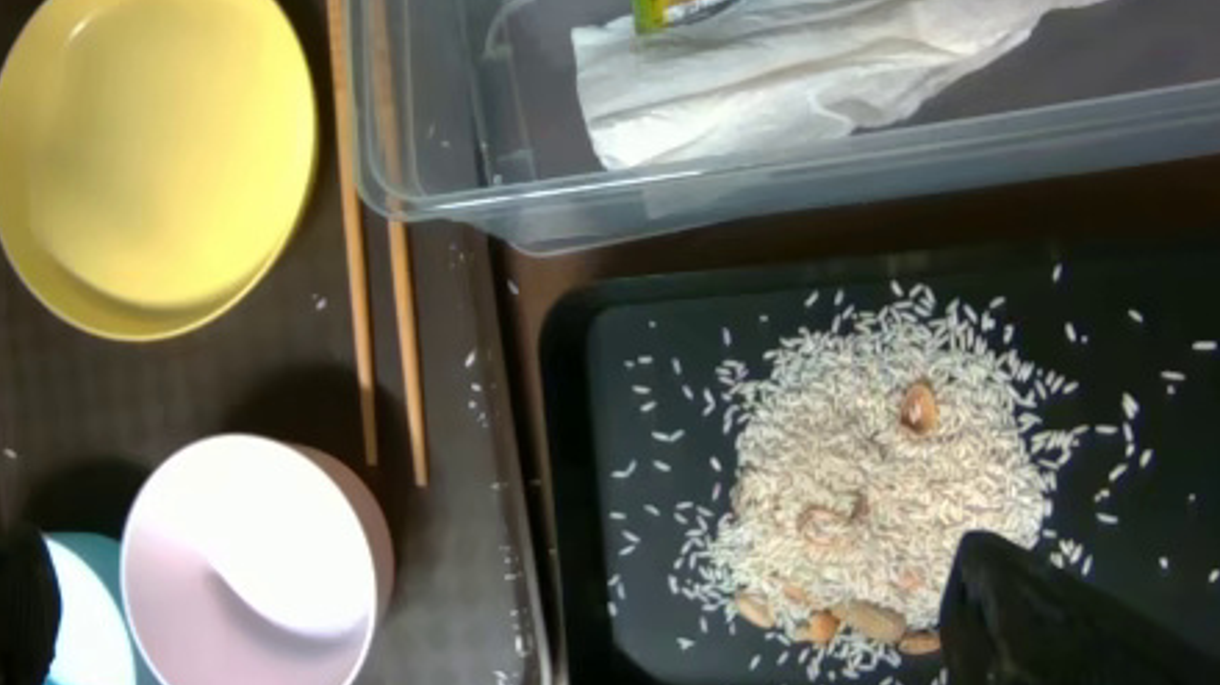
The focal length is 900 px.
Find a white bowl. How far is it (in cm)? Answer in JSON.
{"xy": [259, 536], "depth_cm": 38.7}
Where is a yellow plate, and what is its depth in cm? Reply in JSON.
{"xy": [153, 112], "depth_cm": 44.0}
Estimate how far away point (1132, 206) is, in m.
0.313
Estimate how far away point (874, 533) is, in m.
0.331
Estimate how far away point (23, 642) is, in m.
0.090
